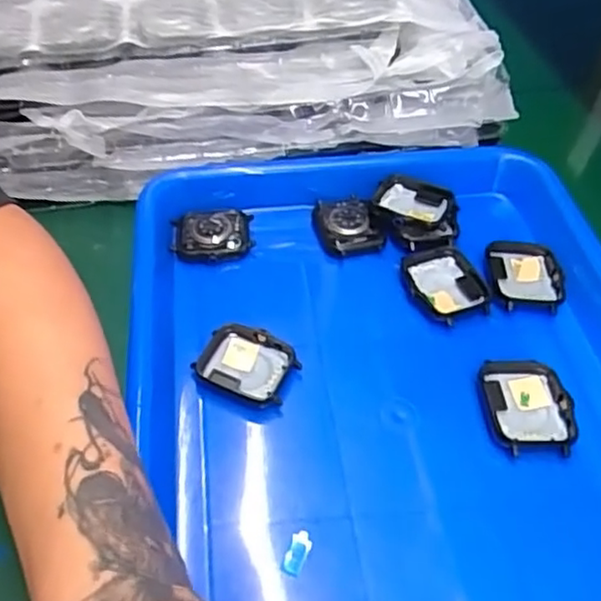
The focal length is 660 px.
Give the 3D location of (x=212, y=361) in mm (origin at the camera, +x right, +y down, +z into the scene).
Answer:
(-44, 30, 332)

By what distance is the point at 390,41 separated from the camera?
383mm

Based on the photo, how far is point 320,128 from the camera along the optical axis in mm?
397

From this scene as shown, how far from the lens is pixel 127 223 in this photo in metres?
0.41

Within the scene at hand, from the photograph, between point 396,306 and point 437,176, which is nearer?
point 396,306

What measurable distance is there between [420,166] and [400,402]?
0.16 metres

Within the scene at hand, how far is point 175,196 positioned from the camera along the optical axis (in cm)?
39.5

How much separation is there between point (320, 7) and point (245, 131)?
8.8cm

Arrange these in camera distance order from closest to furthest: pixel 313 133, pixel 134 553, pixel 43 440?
pixel 134 553, pixel 43 440, pixel 313 133

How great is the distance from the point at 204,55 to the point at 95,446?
0.25 m

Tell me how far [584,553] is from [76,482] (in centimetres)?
21.1

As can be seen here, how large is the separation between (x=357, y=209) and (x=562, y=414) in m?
0.15

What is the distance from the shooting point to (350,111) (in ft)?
1.27

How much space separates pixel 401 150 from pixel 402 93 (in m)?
0.04

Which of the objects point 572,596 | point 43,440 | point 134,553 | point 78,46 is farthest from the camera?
point 78,46

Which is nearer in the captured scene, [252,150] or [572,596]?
[572,596]

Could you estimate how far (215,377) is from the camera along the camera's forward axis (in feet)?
1.07

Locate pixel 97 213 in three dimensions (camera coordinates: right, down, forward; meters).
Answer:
(-0.130, -0.055, 0.407)

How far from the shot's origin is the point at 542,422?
32.3 centimetres

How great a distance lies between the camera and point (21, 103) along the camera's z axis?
36.3 centimetres

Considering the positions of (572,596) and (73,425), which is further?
(572,596)

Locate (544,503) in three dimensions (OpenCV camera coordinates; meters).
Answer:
(0.104, 0.087, 0.306)

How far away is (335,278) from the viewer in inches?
14.93
